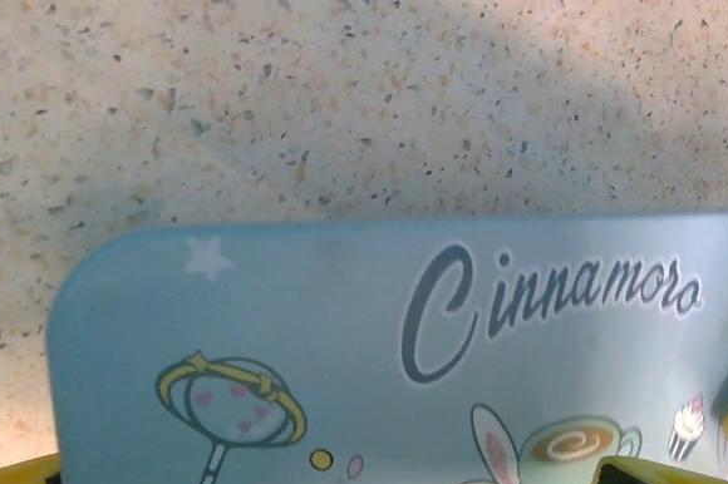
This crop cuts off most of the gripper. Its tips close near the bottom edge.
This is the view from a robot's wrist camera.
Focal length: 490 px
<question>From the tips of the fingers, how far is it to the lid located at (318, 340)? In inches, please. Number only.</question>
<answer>1.4</answer>
